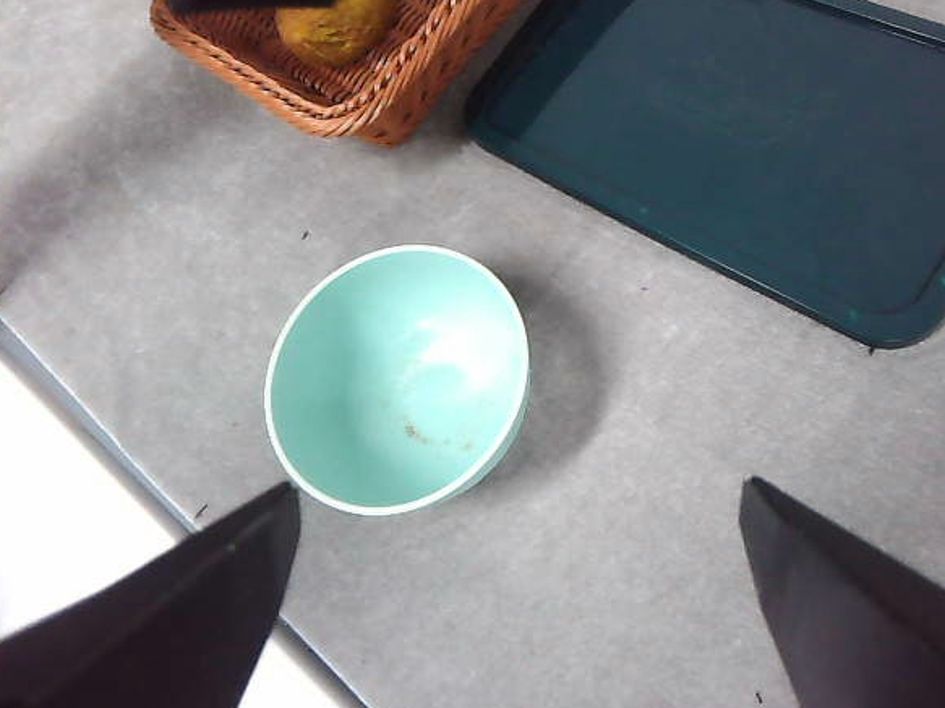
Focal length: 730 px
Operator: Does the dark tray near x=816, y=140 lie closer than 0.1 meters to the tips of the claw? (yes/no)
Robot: No
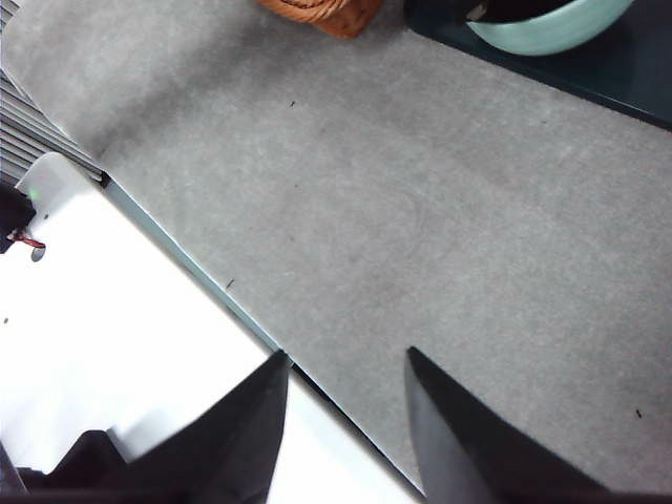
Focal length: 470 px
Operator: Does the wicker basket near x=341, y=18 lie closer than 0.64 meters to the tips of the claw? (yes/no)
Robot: Yes
